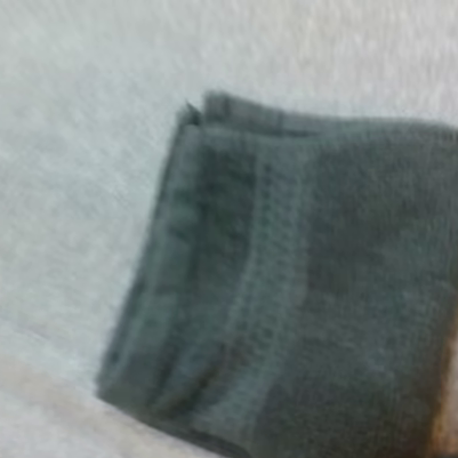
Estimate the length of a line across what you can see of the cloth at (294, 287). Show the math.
Actual size ≈ 14.2 cm
Opposite edges: (146, 246), (450, 330)
Size in the image = √((450 − 146)² + (330 − 246)²) = 315 px
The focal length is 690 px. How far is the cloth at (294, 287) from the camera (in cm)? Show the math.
Depth = focal length × actual size ÷ size in the image = 690 × 14.2 ÷ 315 = 31.1 cm
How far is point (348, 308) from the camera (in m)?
0.293
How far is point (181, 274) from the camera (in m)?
0.327
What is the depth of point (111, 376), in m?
0.337
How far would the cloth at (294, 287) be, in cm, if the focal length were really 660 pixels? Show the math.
Depth = focal length × actual size ÷ size in the image = 660 × 14.2 ÷ 315 = 29.8 cm
